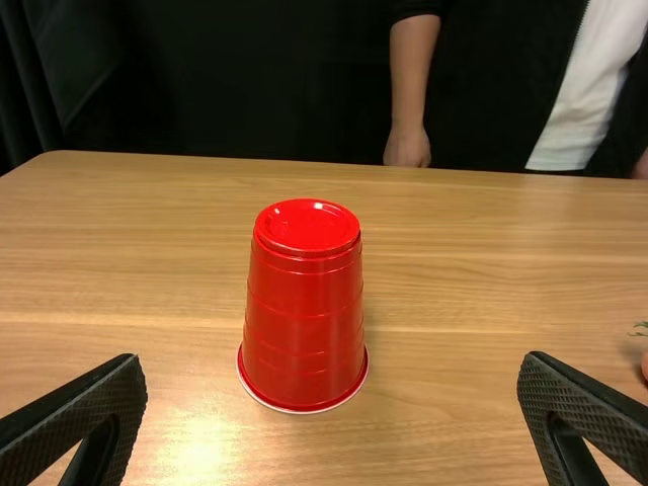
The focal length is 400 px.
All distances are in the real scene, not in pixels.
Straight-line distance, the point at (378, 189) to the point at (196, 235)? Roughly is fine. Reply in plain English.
Somewhere around 25cm.

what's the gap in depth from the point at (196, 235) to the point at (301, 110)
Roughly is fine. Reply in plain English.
The gap is 28cm.

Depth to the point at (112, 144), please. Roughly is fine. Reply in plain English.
I'd estimate 70cm.

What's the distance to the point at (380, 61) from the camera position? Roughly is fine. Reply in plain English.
67cm.

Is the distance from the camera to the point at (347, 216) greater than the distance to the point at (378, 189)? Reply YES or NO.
NO

